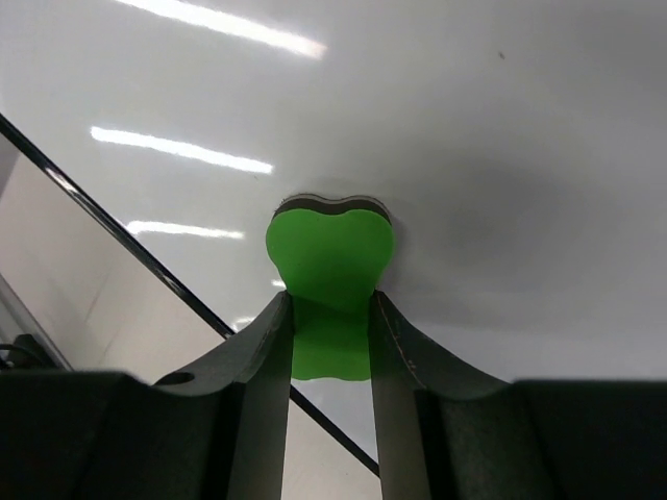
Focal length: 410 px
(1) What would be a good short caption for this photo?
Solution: A robotic gripper holds a green eraser at a glossy whiteboard.
(2) Estimate the camera's range to the eraser at (330, 281).
Solution: 14.0 cm
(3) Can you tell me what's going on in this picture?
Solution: Two dark gripper fingers are closed around a green eraser with a dark underside, against a shiny white board with a black edge and streaks of reflected light.
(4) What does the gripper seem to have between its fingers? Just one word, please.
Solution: Eraser
